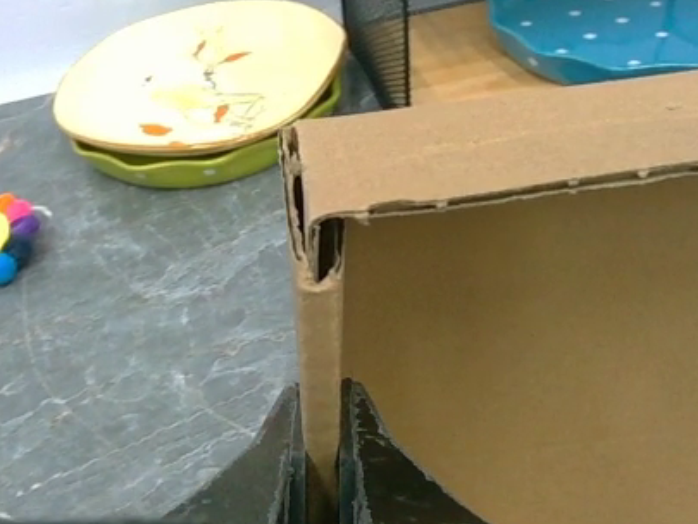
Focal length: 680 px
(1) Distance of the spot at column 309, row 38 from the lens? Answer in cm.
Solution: Approximately 48.9 cm.
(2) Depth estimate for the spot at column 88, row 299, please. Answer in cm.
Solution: I'd estimate 36.3 cm.
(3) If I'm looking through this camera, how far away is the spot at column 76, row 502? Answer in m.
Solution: About 0.272 m.
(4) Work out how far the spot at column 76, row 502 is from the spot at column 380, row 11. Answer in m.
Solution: approx 0.323 m
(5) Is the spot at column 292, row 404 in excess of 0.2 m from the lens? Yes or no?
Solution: no
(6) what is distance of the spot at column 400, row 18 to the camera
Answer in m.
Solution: Depth: 0.388 m.
